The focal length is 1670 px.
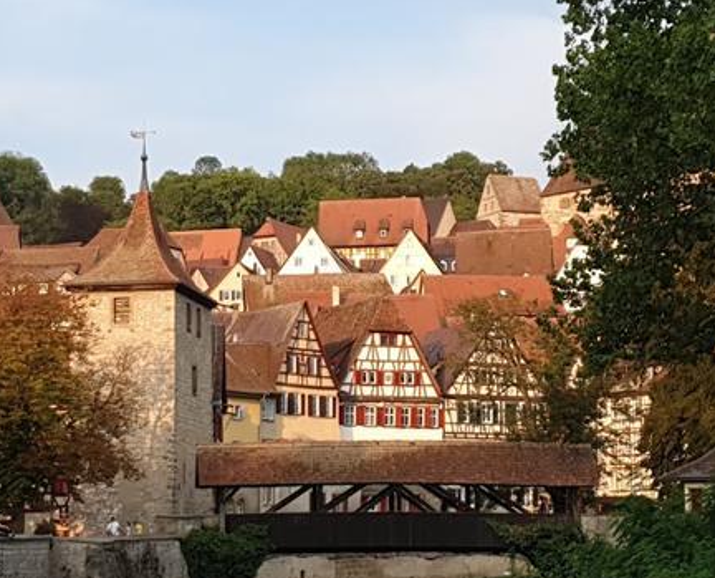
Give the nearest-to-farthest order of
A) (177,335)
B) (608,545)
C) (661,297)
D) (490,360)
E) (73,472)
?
(608,545) < (661,297) < (73,472) < (177,335) < (490,360)

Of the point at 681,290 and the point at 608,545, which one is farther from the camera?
the point at 681,290

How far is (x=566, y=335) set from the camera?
1057 inches

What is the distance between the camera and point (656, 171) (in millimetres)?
21942

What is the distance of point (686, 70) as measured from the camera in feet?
66.4

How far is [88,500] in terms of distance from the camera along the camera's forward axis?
50.4 m

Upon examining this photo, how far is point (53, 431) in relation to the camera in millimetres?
41420

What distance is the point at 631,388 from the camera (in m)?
62.5

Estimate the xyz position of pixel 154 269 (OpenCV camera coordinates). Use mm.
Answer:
(-6352, -622, 52247)

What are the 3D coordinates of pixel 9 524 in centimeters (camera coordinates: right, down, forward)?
(-894, 604, 4260)

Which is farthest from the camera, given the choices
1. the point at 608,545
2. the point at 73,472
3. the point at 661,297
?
the point at 73,472

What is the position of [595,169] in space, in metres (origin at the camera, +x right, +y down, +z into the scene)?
(3.22, -1.62, 22.96)

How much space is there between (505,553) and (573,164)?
24.2m

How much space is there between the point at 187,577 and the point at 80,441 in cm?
441

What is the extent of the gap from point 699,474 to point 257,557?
1189 centimetres

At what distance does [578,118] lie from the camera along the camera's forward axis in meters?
23.2

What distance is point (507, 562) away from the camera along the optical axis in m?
47.3

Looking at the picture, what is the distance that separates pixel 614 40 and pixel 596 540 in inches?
284

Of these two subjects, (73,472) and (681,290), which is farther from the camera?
(73,472)

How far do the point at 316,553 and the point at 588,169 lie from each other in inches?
1023

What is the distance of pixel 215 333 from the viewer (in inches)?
2480

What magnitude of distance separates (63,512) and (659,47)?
110 ft

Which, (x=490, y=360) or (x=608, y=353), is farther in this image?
(x=490, y=360)
